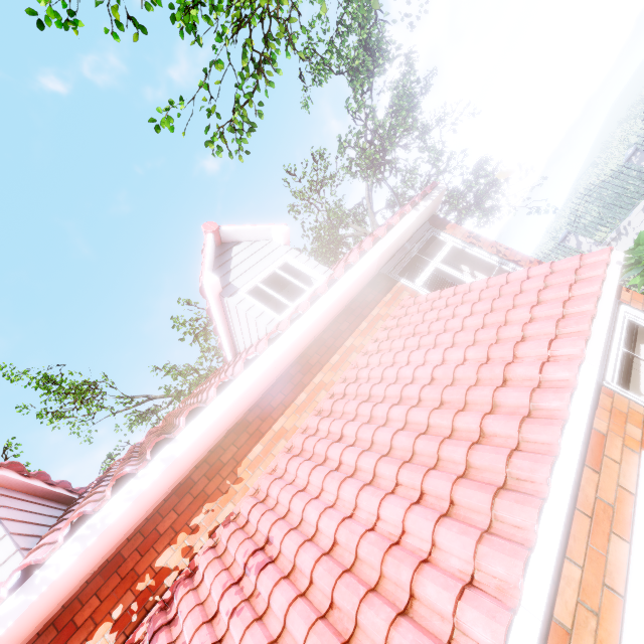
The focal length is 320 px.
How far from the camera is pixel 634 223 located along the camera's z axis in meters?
11.6

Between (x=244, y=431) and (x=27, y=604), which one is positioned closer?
(x=27, y=604)

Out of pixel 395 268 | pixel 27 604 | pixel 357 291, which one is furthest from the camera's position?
pixel 395 268

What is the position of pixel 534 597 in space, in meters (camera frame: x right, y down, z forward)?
(1.20, 1.56, 1.82)

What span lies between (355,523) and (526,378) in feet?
6.65

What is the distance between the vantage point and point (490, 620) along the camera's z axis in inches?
68.5

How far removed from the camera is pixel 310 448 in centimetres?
412

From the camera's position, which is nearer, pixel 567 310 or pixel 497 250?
pixel 567 310

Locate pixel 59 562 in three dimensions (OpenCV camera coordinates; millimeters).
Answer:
(-2549, 2343, 3131)

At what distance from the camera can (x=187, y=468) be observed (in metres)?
4.16

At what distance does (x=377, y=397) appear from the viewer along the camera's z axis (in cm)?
419

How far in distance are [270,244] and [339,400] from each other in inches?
158

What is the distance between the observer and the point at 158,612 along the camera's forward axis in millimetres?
3377

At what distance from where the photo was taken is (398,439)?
3.29 m

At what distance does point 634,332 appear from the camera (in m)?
3.61

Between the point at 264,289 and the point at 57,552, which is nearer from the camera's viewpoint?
the point at 57,552

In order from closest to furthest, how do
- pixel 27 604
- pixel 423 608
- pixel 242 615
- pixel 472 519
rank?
pixel 423 608, pixel 472 519, pixel 242 615, pixel 27 604

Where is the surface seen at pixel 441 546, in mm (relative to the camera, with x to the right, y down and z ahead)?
(831, 1567, 2244)

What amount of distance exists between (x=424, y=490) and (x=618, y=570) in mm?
1277

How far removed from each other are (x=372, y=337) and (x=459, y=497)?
11.4 ft

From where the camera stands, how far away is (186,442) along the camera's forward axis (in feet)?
12.7

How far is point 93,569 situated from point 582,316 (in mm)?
5771

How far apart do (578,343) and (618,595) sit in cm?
182
